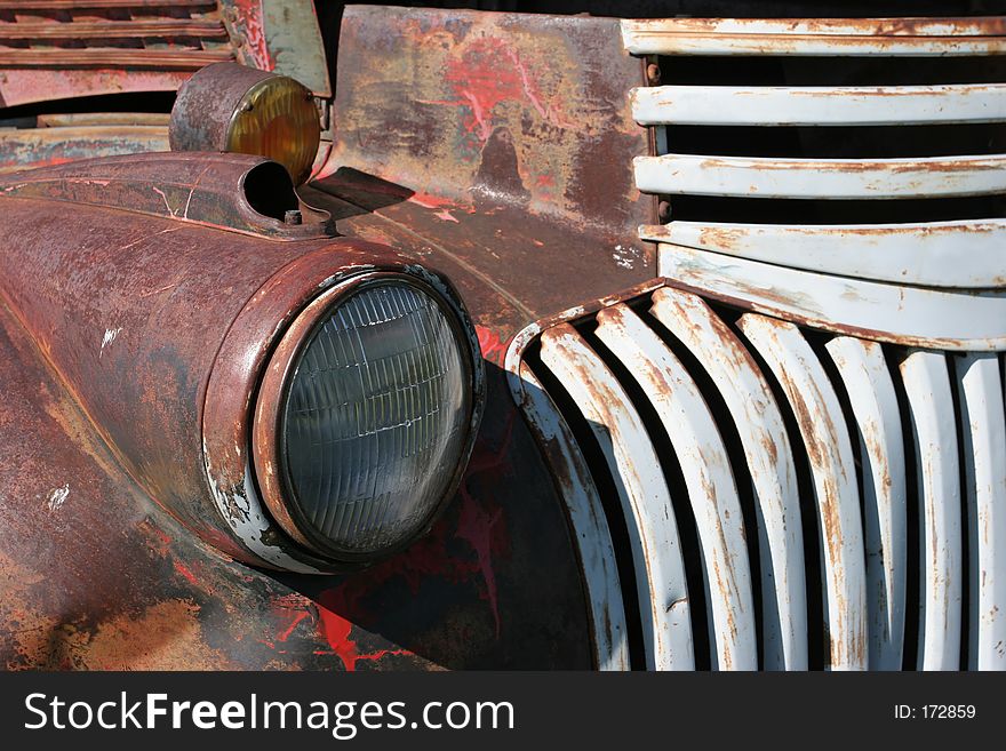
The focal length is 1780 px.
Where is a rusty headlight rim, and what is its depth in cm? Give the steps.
Pixel: (280, 394)
Edges: (287, 534), (410, 276)
Apparent size = √((410 - 287)² + (534 - 276)²) = 286 px
True size ≈ 17.3 cm
Distance from the camera = focal length × true size / apparent size = 1780 × 17.3 / 286 = 107.7 cm
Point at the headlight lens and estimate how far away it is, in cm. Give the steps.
Pixel: (374, 418)
Edges: (340, 556), (406, 279)
Apparent size = √((406 - 340)² + (556 - 279)²) = 285 px
True size ≈ 17.6 cm
Distance from the camera = focal length × true size / apparent size = 1780 × 17.6 / 285 = 109.9 cm
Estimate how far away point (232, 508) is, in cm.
109.6
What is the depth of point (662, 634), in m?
1.28
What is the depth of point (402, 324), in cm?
110.5
